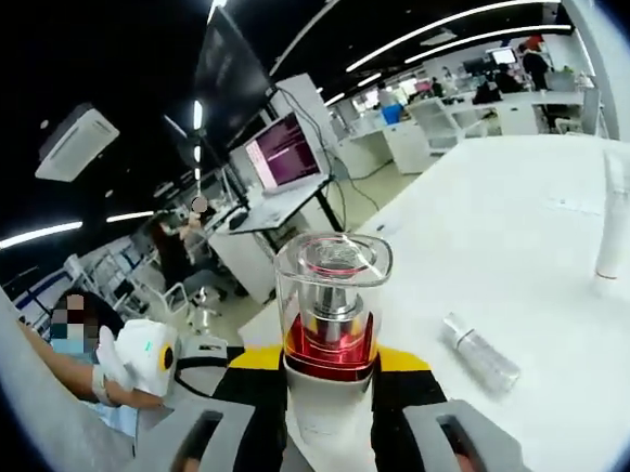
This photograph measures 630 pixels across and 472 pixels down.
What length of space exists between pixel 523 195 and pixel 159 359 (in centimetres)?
64.6

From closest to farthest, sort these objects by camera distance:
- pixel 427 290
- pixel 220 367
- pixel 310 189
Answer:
pixel 220 367
pixel 427 290
pixel 310 189

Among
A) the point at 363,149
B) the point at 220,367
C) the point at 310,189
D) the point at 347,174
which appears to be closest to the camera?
the point at 220,367

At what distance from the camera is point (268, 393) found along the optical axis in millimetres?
65

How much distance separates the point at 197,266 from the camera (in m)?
2.11

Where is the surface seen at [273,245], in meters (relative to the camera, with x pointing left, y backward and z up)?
(0.301, -1.664, -0.067)

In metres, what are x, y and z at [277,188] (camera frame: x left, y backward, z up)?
(0.144, -0.853, 0.179)

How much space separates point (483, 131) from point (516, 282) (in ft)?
6.13

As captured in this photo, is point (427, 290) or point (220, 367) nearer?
point (220, 367)

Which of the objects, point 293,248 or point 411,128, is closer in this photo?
point 293,248

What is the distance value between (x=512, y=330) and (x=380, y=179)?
332.1 cm

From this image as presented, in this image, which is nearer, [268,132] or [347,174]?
[268,132]

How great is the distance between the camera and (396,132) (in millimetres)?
2513

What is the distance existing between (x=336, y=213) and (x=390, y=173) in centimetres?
157.3

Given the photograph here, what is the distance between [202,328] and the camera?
6.874 feet

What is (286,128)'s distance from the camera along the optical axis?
0.67m

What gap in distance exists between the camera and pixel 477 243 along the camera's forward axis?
325 mm

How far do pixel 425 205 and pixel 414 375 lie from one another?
0.53 meters

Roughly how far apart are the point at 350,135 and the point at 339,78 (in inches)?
100.68

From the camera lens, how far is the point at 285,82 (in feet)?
13.09

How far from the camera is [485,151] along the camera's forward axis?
62.9 centimetres

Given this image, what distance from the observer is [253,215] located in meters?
0.78

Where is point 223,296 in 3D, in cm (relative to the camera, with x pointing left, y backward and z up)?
(102.9, -237.9, -66.6)
